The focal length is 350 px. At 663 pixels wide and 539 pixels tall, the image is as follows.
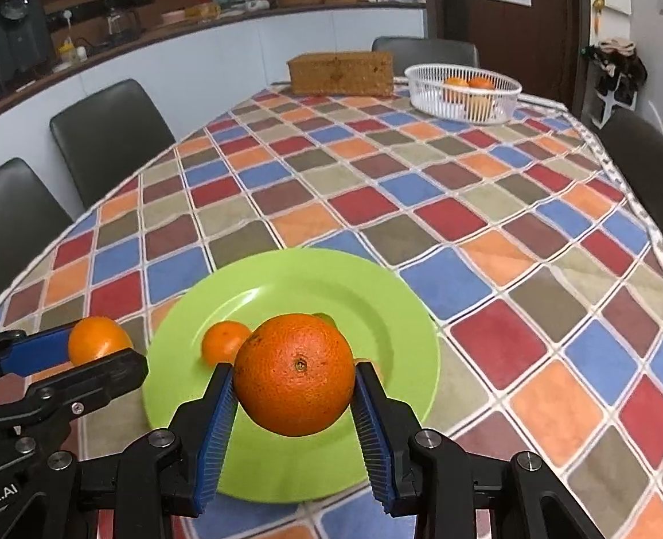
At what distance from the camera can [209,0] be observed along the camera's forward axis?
1663 mm

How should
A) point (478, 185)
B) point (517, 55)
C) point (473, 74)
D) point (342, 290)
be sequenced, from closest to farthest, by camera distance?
1. point (342, 290)
2. point (478, 185)
3. point (473, 74)
4. point (517, 55)

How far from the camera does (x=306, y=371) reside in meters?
0.10

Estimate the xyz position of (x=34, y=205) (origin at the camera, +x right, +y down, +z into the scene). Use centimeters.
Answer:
(-70.5, -16.0, 61.6)

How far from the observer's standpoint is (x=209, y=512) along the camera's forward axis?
0.17 metres

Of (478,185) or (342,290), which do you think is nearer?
(342,290)

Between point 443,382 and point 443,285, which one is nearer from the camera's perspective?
point 443,382

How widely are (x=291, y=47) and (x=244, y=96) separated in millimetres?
403

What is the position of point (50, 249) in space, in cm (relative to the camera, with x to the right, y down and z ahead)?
(-42.1, -3.3, 40.9)

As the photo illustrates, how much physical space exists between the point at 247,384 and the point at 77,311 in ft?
1.07

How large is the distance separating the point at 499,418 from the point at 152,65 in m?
1.42

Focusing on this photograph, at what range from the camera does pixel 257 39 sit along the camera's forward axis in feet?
5.29

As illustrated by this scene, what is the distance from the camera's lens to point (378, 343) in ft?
0.86

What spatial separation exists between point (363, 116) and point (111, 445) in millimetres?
676

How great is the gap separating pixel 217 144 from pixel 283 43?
1.43m

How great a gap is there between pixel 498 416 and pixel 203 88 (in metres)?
1.56

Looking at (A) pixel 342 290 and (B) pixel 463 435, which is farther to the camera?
(A) pixel 342 290

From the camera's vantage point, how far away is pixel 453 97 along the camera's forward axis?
0.62m

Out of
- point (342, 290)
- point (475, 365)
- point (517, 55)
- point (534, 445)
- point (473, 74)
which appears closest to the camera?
point (534, 445)

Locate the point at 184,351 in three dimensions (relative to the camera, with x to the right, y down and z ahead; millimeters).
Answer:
(-115, 65, 257)

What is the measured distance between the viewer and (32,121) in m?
0.66

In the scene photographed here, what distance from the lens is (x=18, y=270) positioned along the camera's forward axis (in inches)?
22.91

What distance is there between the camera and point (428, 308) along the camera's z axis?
292 mm
